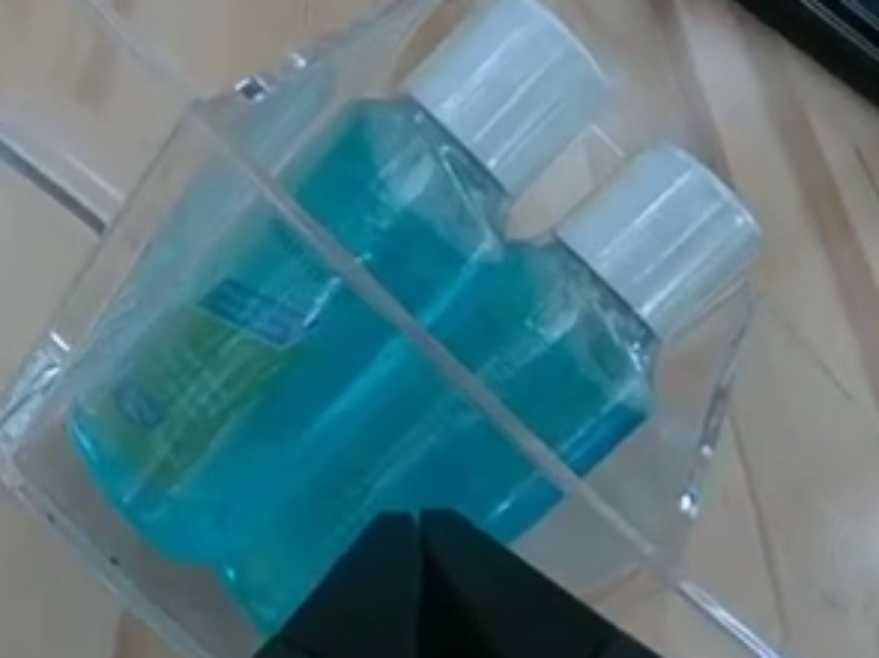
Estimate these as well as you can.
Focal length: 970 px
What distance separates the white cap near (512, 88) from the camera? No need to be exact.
The depth is 13 cm.

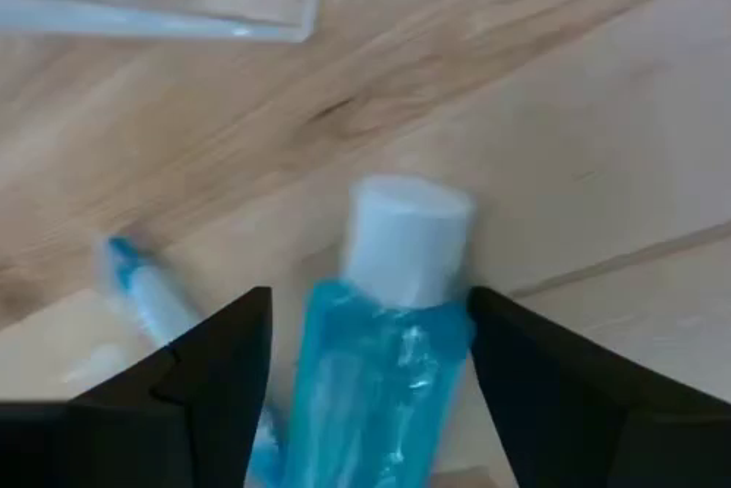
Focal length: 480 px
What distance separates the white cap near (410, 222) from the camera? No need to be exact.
The depth is 10 cm.

